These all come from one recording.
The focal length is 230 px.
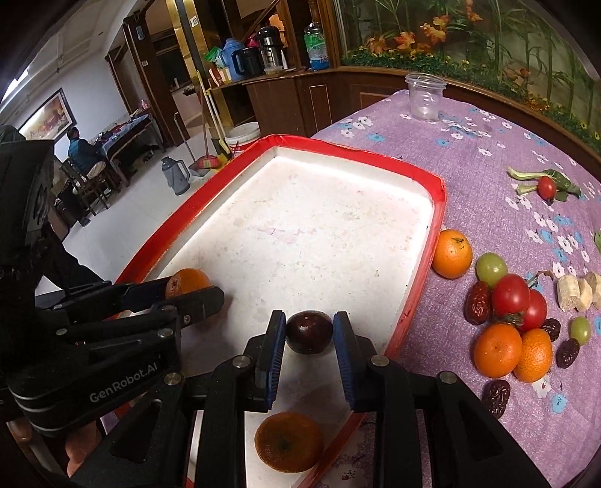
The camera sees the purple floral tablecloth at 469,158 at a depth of 24.1 cm.
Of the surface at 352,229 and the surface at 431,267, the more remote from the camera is the surface at 352,229.
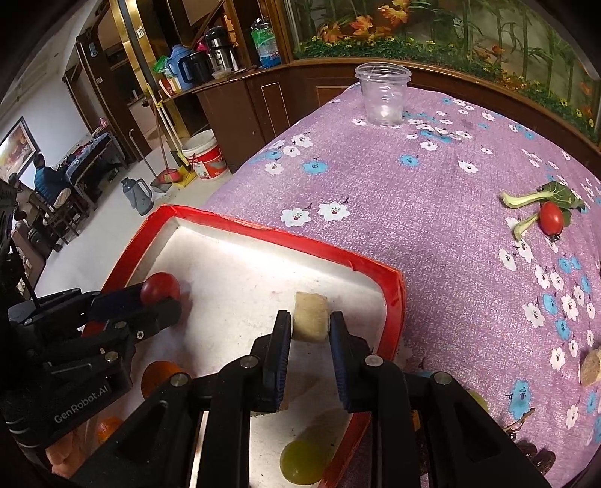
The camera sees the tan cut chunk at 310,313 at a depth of 11.6 cm.
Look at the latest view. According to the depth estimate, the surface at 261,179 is 22.6 cm from the camera.
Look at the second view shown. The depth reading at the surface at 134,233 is 152.7 cm.
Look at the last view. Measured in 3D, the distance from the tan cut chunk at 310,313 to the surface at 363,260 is 4.2 cm.
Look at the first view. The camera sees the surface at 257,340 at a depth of 9.4 cm.
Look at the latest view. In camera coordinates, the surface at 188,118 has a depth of 146.4 cm.
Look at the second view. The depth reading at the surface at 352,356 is 8.2 cm.
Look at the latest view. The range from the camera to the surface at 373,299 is 13.9 cm.
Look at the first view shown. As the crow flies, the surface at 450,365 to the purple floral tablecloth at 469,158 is 27.8 cm.
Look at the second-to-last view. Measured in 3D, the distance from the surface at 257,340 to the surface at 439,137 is 37.4 cm.
